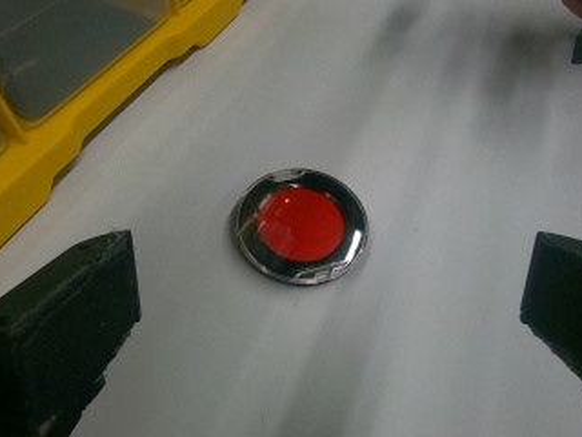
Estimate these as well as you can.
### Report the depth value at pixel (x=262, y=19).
299 millimetres

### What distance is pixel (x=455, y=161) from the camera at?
231 millimetres

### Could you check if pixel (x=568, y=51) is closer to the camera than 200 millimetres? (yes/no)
no

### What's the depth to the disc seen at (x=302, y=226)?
187 millimetres

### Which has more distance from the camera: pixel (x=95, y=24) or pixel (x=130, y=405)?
pixel (x=95, y=24)

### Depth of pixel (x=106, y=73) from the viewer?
211 millimetres

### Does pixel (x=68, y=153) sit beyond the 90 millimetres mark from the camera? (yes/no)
yes

